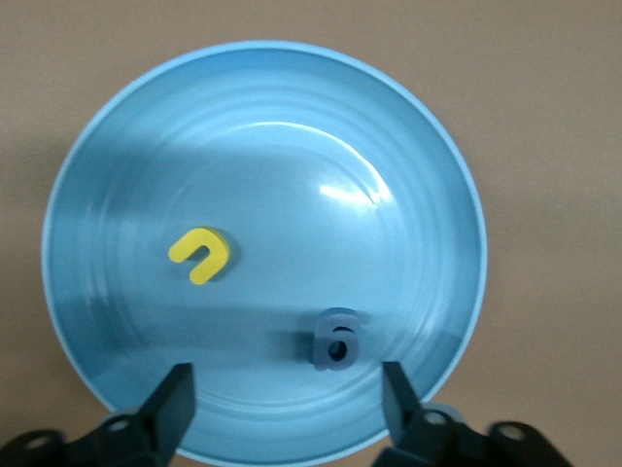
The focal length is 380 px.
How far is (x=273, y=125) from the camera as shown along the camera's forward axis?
0.569 feet

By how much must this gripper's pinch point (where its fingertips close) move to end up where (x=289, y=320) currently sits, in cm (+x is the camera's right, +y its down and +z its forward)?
(-0.2, -1.6, 2.8)

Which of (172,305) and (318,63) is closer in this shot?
(318,63)

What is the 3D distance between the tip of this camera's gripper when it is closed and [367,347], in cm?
5.0

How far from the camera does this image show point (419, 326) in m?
0.19

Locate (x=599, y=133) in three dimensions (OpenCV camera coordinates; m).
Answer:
(0.146, -0.052, 0.190)

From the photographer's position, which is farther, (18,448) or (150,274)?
(150,274)

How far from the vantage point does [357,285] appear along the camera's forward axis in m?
0.19

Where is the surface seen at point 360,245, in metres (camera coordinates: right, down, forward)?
(0.023, 0.005, 0.187)

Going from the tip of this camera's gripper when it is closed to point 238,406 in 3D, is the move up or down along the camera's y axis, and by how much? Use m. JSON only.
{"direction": "down", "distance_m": 0.029}

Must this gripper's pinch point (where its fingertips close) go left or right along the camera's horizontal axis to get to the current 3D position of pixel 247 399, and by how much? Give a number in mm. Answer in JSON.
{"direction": "left", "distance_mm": 24}

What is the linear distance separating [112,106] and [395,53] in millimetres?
127

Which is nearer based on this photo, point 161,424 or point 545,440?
point 545,440

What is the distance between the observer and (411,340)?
190 mm

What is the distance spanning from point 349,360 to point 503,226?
10.6 centimetres

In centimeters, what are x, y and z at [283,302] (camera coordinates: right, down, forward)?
(-1.5, 3.4, 19.0)

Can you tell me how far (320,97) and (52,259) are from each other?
0.14 meters

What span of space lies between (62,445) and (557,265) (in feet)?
0.75

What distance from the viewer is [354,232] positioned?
0.19m

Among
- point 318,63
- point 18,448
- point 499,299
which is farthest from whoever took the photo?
point 499,299

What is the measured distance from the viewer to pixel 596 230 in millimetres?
199

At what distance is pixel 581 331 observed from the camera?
20.9cm

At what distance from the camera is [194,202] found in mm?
178

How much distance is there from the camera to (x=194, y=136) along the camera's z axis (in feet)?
0.56

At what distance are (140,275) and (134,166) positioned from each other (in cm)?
5.2

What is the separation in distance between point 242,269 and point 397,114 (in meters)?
0.10

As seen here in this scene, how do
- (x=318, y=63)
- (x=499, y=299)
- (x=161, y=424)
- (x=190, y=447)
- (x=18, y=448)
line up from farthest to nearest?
(x=499, y=299) > (x=190, y=447) > (x=318, y=63) > (x=161, y=424) > (x=18, y=448)
